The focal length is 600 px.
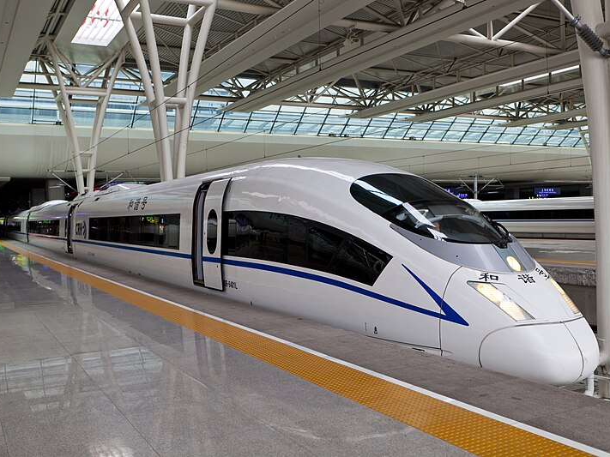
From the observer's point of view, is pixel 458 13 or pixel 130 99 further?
pixel 130 99

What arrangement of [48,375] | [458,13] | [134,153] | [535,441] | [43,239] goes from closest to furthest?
[535,441] < [48,375] < [458,13] < [43,239] < [134,153]

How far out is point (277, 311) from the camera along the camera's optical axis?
842 cm

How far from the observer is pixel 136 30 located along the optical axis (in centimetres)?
2317

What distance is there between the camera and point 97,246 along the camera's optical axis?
17.8 metres

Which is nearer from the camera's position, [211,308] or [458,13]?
[211,308]

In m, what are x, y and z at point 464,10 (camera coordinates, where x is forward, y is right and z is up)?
(15.13, 4.01, 5.48)

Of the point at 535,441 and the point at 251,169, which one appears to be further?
the point at 251,169

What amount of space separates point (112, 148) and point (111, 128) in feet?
4.33

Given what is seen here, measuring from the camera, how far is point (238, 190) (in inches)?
384

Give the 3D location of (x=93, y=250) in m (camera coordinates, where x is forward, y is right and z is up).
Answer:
(18.49, -6.52, -0.69)

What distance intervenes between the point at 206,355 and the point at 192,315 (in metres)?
2.27

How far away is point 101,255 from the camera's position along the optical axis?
17409 mm

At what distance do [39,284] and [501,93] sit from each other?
28.8 metres

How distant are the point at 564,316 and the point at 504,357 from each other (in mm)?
837

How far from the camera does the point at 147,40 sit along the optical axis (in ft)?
55.0

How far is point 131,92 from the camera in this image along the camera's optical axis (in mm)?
32761

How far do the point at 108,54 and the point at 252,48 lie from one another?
1156 cm

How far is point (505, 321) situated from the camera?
18.4 feet

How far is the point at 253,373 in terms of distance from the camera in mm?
5308

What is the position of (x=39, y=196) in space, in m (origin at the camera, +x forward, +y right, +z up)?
(53.11, -23.43, 2.80)

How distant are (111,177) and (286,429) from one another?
1824 inches

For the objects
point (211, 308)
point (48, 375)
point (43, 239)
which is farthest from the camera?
point (43, 239)
